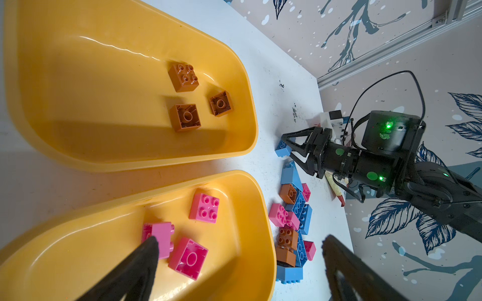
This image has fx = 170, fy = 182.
Q: If the camera's far clipping plane were pulled steadily inward, which of the studded pink cube at (x=161, y=230) or the blue lego at (x=288, y=275) would get clipped first?
A: the blue lego
Q: If an ultrasonic sensor beside the lens pinged both, which echo would return first: the pink lego at (x=189, y=254) or the blue lego at (x=288, y=275)?
A: the pink lego
Q: Reading the image from its left edge, does the small brown lego at (x=183, y=76) come later than the blue lego at (x=288, y=275)?
A: no
Q: If a marble started at the studded pink cube at (x=161, y=230) and rolled straight toward the left edge of the photo, would it cross the photo's centre line?
A: no
Q: If a spotlight sweeping sideways lit the blue lego at (x=288, y=275) first and then the small brown lego at (x=183, y=76), which way was it moving, left or right?
A: left
